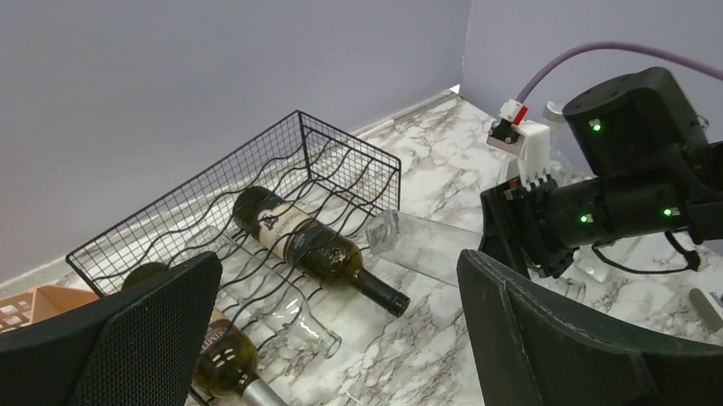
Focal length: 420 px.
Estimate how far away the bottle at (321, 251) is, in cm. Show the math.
Actual size ~ 6.8 cm
Edge pixels: (308, 274), (335, 231)
Apparent size = sqrt((335 - 308)**2 + (274 - 231)**2) = 51 px
Depth = focal length * actual size / apparent size = 420 * 6.8 / 51 = 56.0 cm
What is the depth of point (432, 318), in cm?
56.0
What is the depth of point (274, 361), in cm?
52.3
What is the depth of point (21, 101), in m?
0.493
